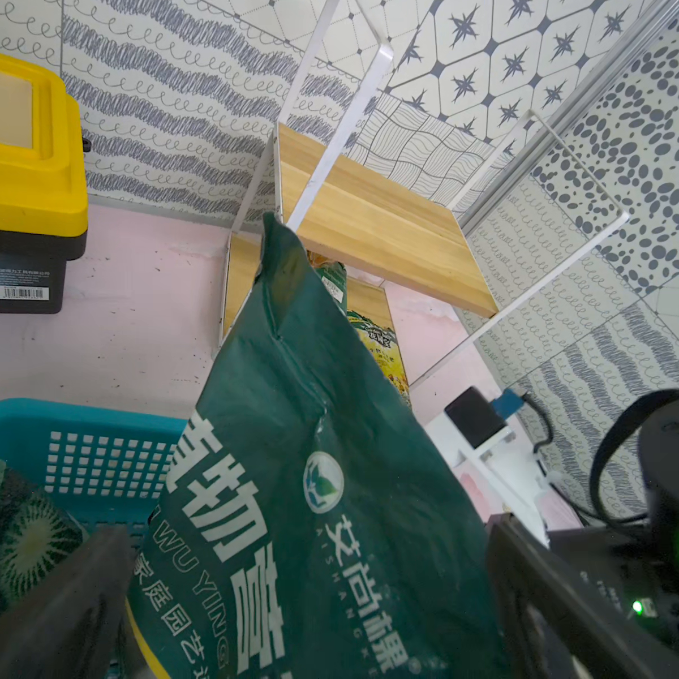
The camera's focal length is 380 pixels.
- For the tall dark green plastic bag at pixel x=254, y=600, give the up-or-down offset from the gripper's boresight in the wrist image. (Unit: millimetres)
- down: 57 mm
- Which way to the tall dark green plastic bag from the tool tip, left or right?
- left
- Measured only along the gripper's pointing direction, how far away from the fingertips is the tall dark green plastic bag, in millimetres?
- about 20 mm
